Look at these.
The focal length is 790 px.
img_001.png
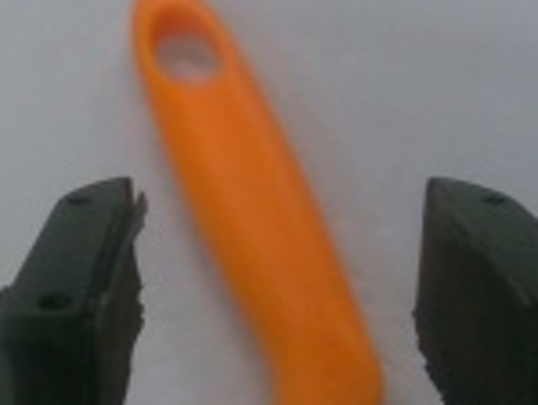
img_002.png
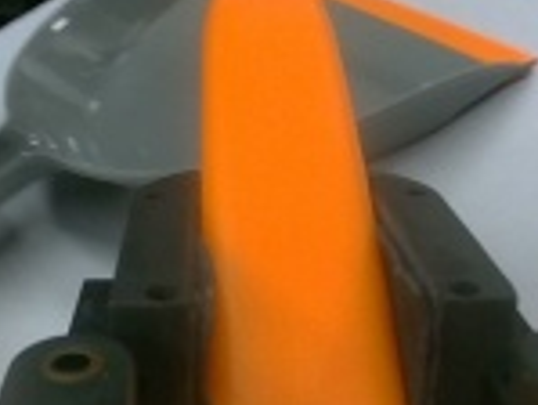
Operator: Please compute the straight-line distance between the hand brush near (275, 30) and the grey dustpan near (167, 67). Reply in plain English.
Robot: The distance of the hand brush near (275, 30) from the grey dustpan near (167, 67) is about 24.1 cm.
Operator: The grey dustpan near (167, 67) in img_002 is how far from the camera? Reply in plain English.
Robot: Measured from the camera, the grey dustpan near (167, 67) in img_002 is 33.0 cm away.
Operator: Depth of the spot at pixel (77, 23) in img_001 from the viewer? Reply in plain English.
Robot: The spot at pixel (77, 23) in img_001 is at a depth of 19.9 cm.
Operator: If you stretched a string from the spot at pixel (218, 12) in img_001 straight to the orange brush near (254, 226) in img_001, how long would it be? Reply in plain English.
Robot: Measured point to point, the spot at pixel (218, 12) in img_001 and the orange brush near (254, 226) in img_001 are 6.8 cm apart.
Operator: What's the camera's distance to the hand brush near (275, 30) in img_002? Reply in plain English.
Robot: Relative to the camera, the hand brush near (275, 30) in img_002 sits at a depth of 9.6 cm.
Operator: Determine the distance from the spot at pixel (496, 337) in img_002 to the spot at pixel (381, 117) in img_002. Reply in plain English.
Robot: Measured in 3D, the distance from the spot at pixel (496, 337) in img_002 to the spot at pixel (381, 117) in img_002 is 16.8 cm.
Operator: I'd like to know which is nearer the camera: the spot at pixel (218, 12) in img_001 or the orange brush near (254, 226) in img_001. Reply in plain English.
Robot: Between the orange brush near (254, 226) in img_001 and the spot at pixel (218, 12) in img_001, the nearer to the camera turns out to be the orange brush near (254, 226) in img_001.
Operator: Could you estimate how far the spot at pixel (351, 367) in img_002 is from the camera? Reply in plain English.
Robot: The spot at pixel (351, 367) in img_002 has a depth from the camera of 8.1 cm.
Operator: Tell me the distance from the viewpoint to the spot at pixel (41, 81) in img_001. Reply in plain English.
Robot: Seen from the camera, the spot at pixel (41, 81) in img_001 lies at a depth of 18.9 cm.
